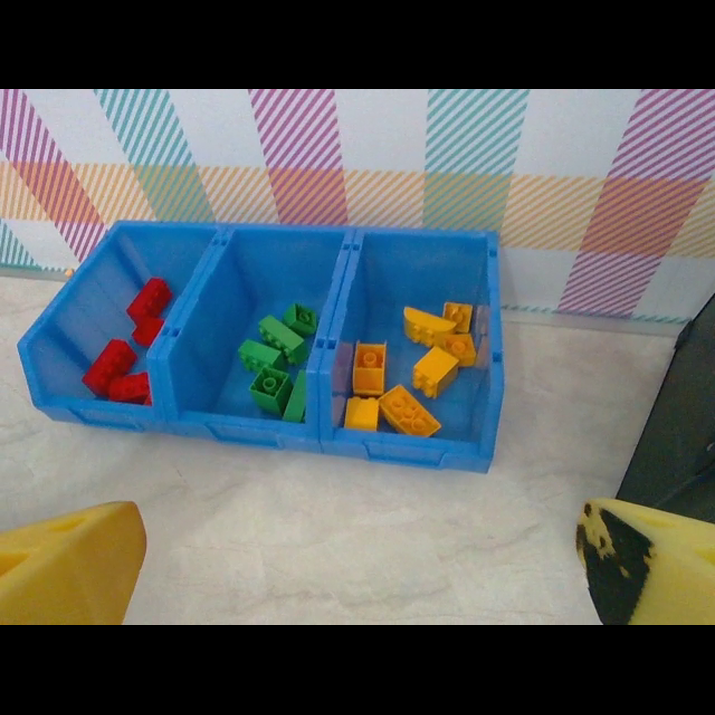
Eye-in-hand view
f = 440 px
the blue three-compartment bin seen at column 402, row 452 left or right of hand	right
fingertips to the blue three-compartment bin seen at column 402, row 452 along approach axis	25 centimetres
